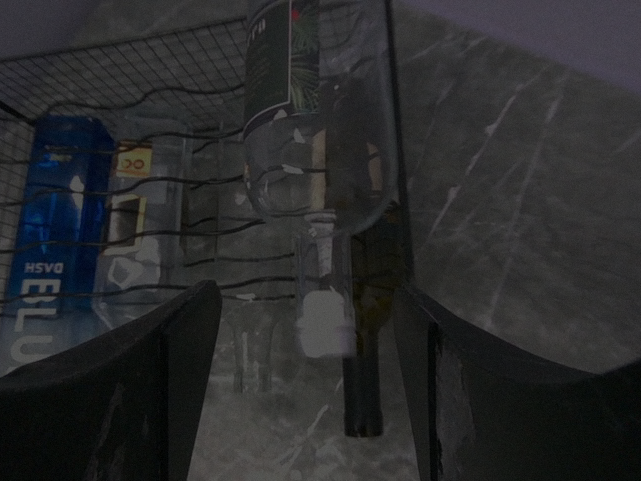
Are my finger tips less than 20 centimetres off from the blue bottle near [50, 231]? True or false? false
